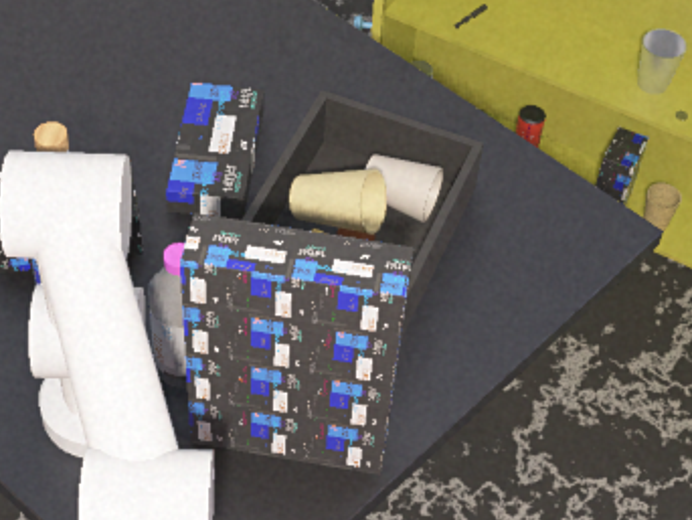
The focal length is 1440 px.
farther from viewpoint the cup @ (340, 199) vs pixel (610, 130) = pixel (610, 130)
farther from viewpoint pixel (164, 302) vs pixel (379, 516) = pixel (379, 516)
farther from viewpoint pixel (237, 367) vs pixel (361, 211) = pixel (361, 211)
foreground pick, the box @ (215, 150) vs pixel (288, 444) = pixel (288, 444)
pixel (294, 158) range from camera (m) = 1.64
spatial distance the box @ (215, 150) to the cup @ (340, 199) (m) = 0.20
